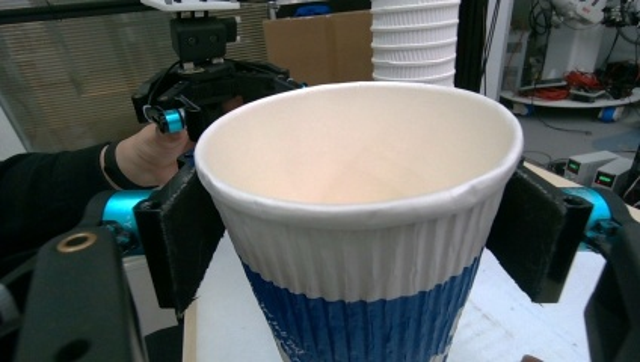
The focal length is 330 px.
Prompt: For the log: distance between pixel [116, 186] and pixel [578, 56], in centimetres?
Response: approx. 318.3 centimetres

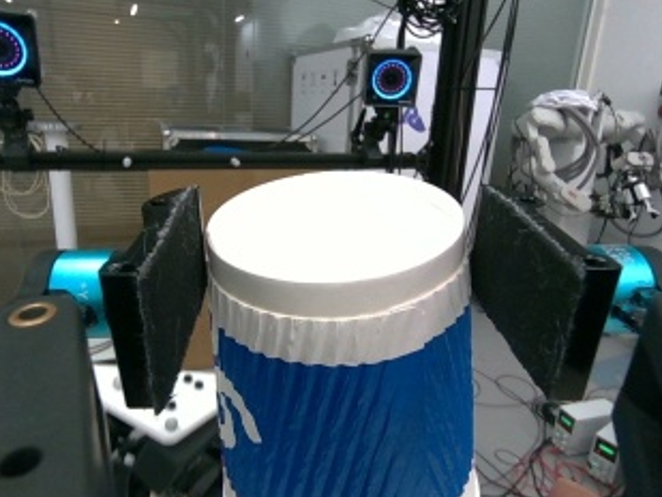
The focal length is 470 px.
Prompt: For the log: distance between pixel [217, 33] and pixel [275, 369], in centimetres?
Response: approx. 237.8 centimetres

